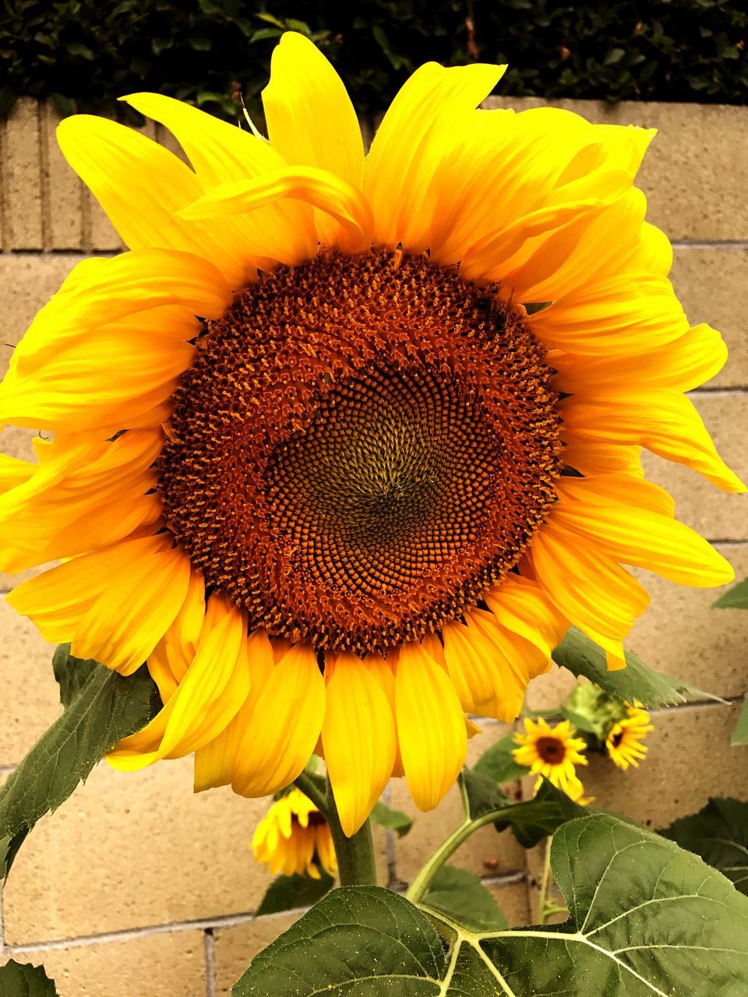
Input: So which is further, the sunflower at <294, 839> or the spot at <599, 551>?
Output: The sunflower at <294, 839>
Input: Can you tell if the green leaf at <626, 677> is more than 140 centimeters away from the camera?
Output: No
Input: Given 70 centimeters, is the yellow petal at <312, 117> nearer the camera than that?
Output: Yes
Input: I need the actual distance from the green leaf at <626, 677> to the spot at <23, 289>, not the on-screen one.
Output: About 52.3 centimeters
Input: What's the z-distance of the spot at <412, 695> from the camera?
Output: About 56.9 centimeters
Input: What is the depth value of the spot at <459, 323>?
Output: About 54.9 centimeters
